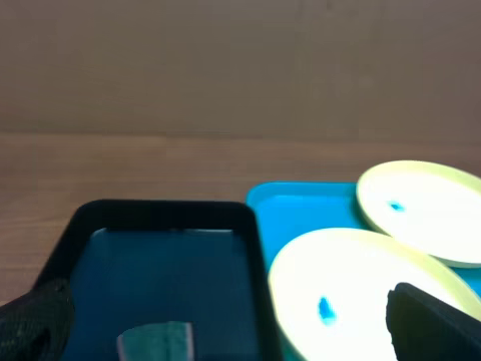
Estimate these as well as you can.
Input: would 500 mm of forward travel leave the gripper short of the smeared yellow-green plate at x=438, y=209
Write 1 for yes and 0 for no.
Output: 0
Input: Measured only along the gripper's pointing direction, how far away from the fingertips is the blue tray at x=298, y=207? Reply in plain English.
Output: It's 302 mm.
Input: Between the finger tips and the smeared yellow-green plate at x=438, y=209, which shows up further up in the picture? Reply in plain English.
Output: The smeared yellow-green plate at x=438, y=209 is further up in the picture.
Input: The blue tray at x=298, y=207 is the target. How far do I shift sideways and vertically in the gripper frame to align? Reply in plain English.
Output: The gripper should go 87 mm right and 148 mm down.
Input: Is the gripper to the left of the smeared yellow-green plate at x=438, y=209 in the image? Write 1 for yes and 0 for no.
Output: 1
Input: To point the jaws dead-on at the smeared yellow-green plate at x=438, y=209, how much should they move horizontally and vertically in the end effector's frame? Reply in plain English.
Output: Go 271 mm right and 147 mm down.
